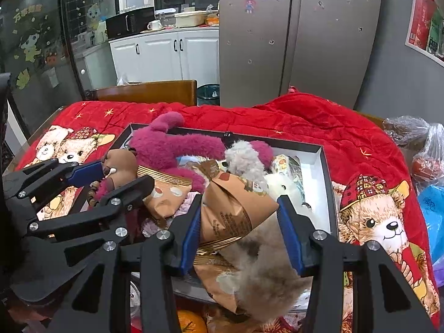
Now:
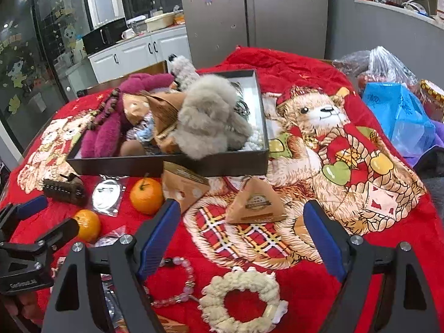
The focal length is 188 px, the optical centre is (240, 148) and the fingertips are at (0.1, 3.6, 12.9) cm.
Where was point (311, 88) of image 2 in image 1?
[376, 181]
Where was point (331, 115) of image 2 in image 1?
[395, 235]
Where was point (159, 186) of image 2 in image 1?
[204, 324]
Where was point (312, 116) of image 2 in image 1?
[377, 233]
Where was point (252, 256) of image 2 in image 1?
out of view
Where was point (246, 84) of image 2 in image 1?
[305, 159]
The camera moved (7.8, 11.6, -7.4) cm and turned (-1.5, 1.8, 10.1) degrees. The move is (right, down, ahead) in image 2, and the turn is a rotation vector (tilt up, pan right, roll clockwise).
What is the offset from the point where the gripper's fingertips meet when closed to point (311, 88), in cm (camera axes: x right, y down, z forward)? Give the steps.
Same point in image 1: (376, 181)
Lens distortion: too large to triangulate
Depth by eye ≈ 31.2 cm
Right of the camera ≈ 12.7 cm
Down from the camera ≈ -11.0 cm
Offset = (right, down, depth) - fingertips = (12.7, -11.0, 31.2) - (0.1, 3.6, 12.9) = (12.6, -14.6, 18.3) cm
Between the fingers? no
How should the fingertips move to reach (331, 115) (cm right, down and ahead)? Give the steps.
Same point in image 1: (395, 235)
Lens distortion: too large to triangulate
Depth by eye ≈ 23.8 cm
Right of the camera ≈ 12.7 cm
Down from the camera ≈ -4.6 cm
Offset = (right, down, depth) - fingertips = (12.7, -4.6, 23.8) - (0.1, 3.6, 12.9) = (12.6, -8.2, 10.9) cm
Between the fingers? no
